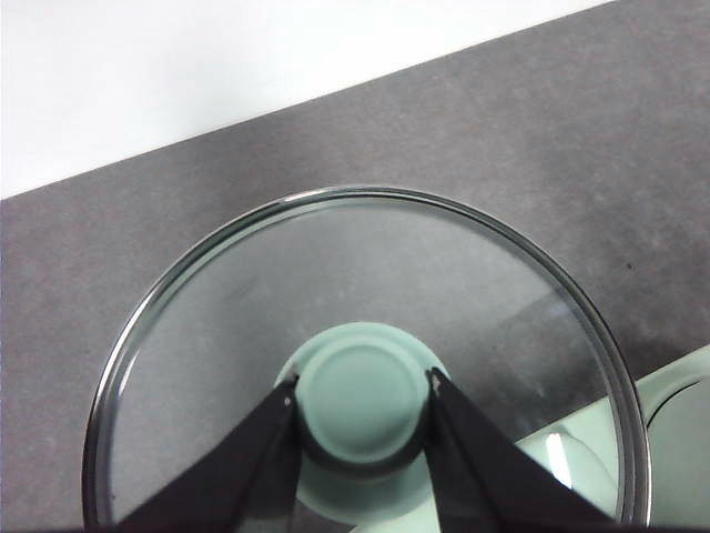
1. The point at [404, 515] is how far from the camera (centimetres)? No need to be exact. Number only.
11
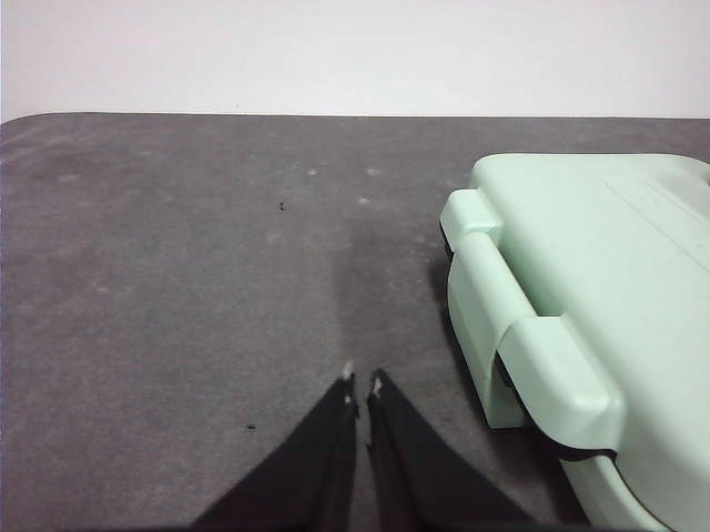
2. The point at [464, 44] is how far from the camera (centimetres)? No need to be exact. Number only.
66
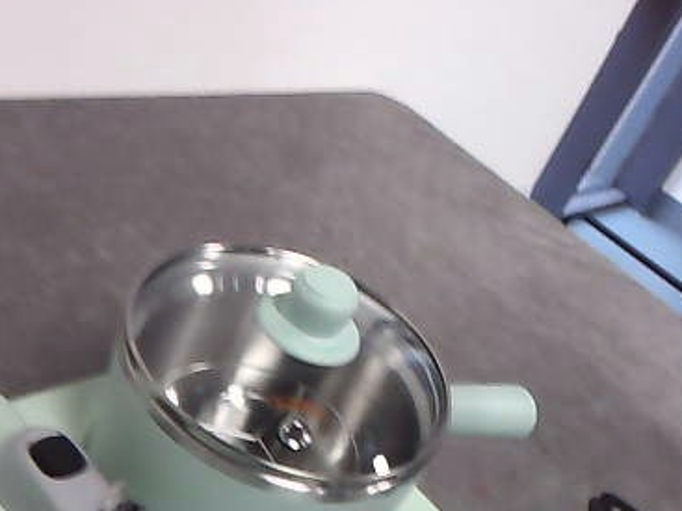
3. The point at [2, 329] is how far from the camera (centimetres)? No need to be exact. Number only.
54
